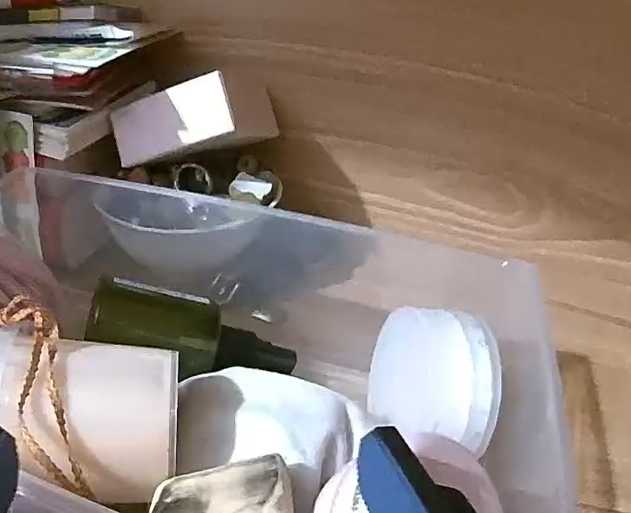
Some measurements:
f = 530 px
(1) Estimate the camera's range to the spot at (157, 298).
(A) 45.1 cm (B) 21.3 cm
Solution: B
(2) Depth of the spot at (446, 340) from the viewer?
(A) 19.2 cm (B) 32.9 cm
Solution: A
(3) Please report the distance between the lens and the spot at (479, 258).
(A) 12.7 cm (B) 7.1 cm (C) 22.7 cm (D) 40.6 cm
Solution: C
